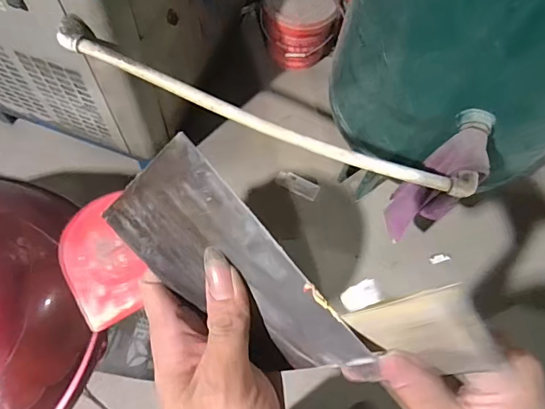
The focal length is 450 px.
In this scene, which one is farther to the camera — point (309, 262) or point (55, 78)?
point (309, 262)

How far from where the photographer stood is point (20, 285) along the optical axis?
499mm

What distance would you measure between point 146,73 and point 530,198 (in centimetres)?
146.7

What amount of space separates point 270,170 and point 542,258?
42.86 inches

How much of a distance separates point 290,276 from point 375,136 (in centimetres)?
99.7

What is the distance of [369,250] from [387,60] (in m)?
0.722

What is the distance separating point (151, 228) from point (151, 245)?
10mm

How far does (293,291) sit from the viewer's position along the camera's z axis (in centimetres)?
22.8

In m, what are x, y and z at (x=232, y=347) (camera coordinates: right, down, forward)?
(-0.020, 0.071, 0.224)

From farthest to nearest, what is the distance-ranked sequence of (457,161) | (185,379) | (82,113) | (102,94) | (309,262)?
(309,262)
(82,113)
(102,94)
(457,161)
(185,379)

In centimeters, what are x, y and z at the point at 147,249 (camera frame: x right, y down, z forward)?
(-6.9, 2.5, 25.0)

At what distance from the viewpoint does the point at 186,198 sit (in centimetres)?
22.9

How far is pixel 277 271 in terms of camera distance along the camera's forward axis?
9.00 inches

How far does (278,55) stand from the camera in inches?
68.14

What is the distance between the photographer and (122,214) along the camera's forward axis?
0.804 feet

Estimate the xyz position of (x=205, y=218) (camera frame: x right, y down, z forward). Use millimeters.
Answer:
(-34, 7, 230)

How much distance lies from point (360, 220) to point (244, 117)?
2.552 feet

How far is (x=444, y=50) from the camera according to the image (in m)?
0.847

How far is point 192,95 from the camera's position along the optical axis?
87.4 centimetres

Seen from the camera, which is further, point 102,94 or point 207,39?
point 207,39

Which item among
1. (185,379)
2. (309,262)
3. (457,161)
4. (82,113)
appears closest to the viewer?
(185,379)

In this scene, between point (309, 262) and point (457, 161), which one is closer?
point (457, 161)

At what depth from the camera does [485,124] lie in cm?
90.2
